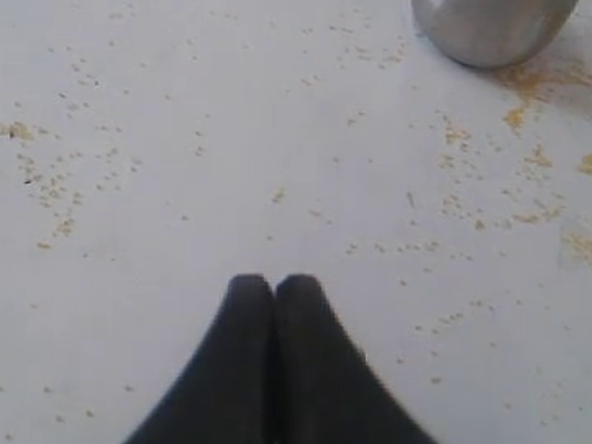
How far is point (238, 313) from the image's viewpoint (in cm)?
10.3

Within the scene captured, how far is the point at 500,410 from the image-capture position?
26.7 cm

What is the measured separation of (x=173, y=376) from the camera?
9.53 inches

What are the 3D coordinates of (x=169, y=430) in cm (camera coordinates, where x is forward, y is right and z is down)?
(7.9, -1.2, 1.9)

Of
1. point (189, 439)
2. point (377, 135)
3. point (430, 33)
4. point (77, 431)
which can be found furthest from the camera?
point (430, 33)

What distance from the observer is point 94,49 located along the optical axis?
314 millimetres

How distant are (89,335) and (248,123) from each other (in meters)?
0.11

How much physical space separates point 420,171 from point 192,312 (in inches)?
4.65

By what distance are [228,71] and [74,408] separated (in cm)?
15.6

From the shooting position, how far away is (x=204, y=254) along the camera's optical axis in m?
0.27

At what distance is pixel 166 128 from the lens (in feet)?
0.98

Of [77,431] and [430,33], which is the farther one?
[430,33]

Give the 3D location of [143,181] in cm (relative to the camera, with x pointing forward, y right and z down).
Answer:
(28.0, -5.3, -1.4)

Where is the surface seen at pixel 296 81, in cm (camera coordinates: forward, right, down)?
(33.8, 0.0, -6.0)

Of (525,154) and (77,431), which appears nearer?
(77,431)

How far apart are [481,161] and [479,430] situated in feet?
0.39

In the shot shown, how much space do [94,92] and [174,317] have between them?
0.324ft

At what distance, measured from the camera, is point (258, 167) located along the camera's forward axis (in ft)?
0.98

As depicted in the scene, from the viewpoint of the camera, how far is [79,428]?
0.23m

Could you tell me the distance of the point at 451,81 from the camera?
36.9cm

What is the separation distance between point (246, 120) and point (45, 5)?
0.10m

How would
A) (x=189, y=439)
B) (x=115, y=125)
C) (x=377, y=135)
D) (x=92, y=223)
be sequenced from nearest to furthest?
(x=189, y=439), (x=92, y=223), (x=115, y=125), (x=377, y=135)

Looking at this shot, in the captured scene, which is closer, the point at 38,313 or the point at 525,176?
the point at 38,313
